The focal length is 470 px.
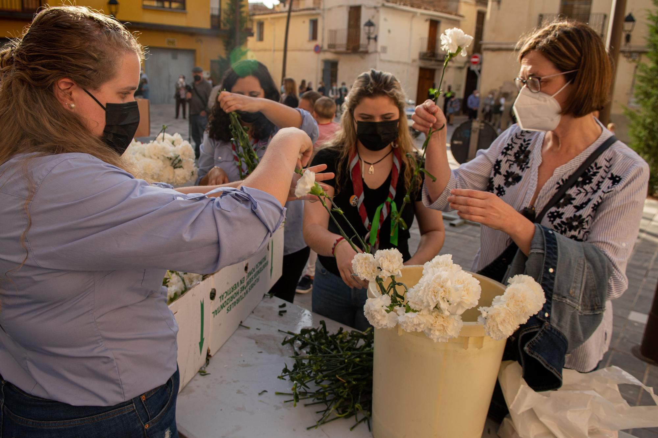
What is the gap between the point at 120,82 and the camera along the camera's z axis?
109 cm

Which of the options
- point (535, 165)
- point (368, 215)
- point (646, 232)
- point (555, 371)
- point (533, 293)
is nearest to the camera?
point (533, 293)

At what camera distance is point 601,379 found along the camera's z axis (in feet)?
4.46

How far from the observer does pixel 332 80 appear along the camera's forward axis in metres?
30.9

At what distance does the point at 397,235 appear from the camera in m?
1.97

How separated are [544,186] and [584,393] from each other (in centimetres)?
69

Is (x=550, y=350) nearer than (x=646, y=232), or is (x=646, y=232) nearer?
(x=550, y=350)

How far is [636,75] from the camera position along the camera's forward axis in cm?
1005

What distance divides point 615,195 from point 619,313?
3.50m

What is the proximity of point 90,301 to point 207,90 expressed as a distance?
9469 millimetres

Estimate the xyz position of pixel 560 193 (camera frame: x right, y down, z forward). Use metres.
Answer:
(0.78, -0.08, 1.57)

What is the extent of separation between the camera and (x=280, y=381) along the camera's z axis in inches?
65.9

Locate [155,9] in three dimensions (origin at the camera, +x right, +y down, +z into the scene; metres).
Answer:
(-8.12, -9.83, 22.02)

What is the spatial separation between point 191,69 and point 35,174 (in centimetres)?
2605

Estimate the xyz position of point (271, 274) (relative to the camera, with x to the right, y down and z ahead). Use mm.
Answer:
(-295, 286, 2428)

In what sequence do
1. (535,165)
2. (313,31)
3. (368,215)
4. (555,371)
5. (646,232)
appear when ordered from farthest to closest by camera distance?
(313,31), (646,232), (368,215), (535,165), (555,371)

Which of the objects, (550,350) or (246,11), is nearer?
(550,350)

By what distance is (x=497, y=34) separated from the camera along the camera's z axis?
20.7 m

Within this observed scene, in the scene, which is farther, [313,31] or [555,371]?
[313,31]

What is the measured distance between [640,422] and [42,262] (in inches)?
59.1

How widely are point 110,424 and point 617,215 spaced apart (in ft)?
5.00

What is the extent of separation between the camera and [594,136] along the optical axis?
1624mm

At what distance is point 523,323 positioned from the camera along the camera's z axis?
109 centimetres
